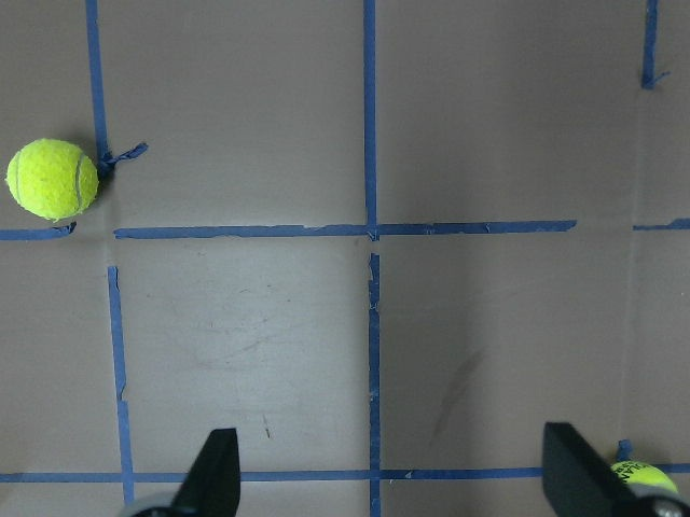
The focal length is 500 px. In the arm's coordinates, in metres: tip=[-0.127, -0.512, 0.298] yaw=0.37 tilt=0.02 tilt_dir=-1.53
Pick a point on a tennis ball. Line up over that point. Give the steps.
Tennis ball: at (51, 180)
Where the gripper would land: (363, 282)
Gap right in the image ≈ -0.247 m
Gap up in the image ≈ 0.095 m
Image right, in the arm's axes = (cos(yaw), sin(yaw)) = (cos(0.37), sin(0.37)) = (0.932, 0.362)
Image up, in the arm's axes = (-sin(yaw), cos(yaw)) = (-0.362, 0.932)
Move = gap right × image right + gap up × image up = -0.247 × (0.932, 0.362) + 0.095 × (-0.362, 0.932) = (-0.265, -0.001) m
Target = tip + move = (-0.127, -0.512) + (-0.265, -0.001) = (-0.392, -0.513) m
Distance to move = √((-0.265)² + (-0.001)²) = 0.265 m
Already lined up (within 0.02 m)? 0.265 ≥ 0.02, so no
